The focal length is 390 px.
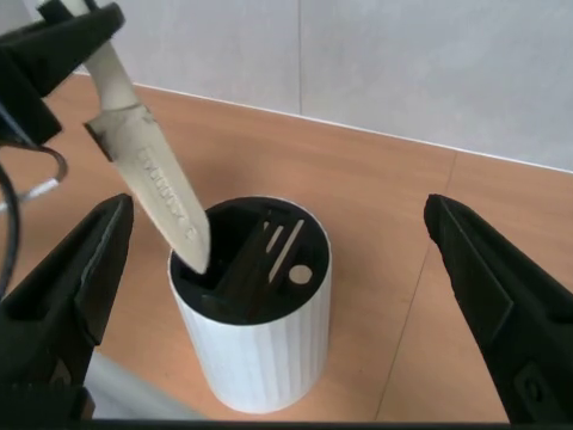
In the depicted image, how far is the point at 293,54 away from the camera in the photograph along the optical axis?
2.535 ft

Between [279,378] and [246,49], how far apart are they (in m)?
0.673

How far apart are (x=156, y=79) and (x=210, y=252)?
30.50 inches

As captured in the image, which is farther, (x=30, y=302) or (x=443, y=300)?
(x=443, y=300)

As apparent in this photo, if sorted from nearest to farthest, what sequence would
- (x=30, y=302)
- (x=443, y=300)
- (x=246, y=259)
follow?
(x=30, y=302) < (x=246, y=259) < (x=443, y=300)

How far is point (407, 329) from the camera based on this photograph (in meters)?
0.518

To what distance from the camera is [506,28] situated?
60.6 centimetres

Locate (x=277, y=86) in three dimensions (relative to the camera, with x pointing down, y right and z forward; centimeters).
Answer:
(-27.9, -2.1, 84.3)

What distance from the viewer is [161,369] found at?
48.3 cm

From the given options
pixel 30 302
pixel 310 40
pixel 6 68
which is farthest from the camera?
pixel 310 40

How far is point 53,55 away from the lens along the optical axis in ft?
0.650

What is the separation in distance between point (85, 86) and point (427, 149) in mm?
929

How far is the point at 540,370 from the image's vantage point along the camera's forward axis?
79mm

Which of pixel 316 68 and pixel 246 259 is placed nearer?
pixel 246 259

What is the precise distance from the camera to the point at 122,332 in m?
0.519

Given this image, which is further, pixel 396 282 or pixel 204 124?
pixel 204 124

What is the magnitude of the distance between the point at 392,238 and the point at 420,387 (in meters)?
0.229

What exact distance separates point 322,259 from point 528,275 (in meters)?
0.261

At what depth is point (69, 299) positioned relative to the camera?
3.08 inches

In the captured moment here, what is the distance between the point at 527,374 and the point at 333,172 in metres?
0.678

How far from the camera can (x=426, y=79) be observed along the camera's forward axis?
27.76 inches

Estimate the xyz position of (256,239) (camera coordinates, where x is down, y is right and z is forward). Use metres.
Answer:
(0.023, -0.030, 0.366)

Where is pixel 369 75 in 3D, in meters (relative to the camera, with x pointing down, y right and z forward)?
(-0.261, 0.154, 0.743)
